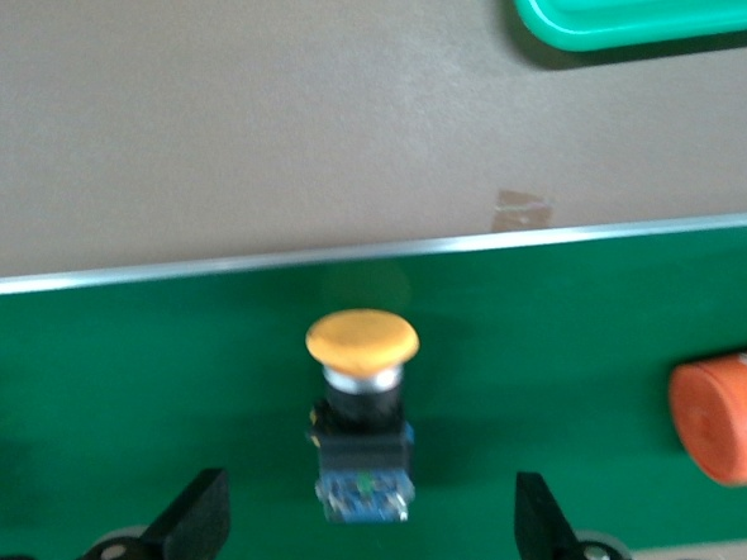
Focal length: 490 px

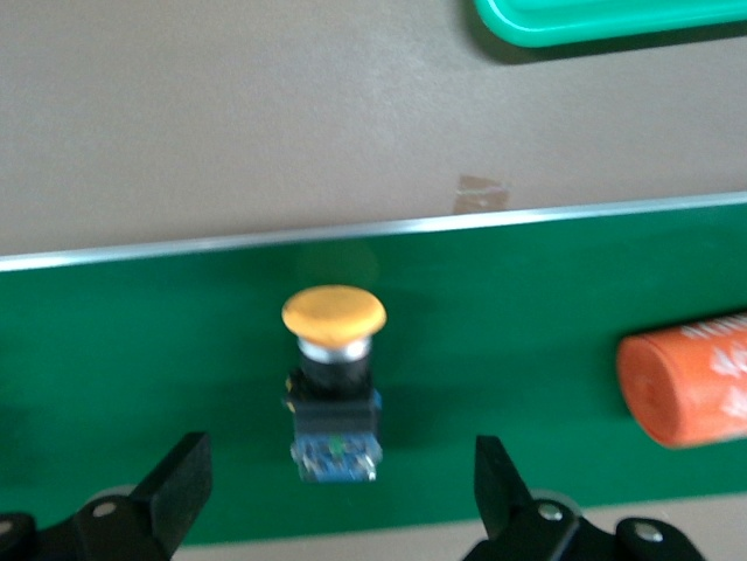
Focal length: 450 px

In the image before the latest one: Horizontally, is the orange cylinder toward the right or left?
right
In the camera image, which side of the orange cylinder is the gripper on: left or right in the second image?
left
